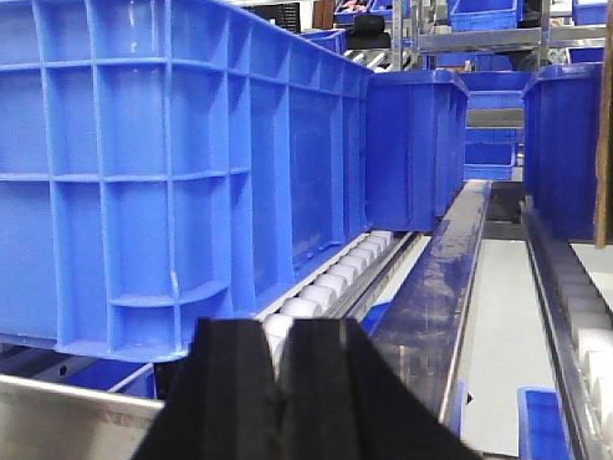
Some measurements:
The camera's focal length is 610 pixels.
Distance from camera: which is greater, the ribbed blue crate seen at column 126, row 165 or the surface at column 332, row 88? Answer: The surface at column 332, row 88 is the more distant one.
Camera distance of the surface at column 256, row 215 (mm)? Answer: Looks like 357 mm.
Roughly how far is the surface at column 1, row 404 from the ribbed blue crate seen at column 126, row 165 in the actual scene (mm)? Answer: About 107 mm.
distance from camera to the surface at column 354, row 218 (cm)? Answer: Estimated at 59.4 cm.
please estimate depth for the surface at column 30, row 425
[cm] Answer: Looks like 22.2 cm.
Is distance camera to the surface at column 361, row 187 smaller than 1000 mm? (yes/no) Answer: Yes.
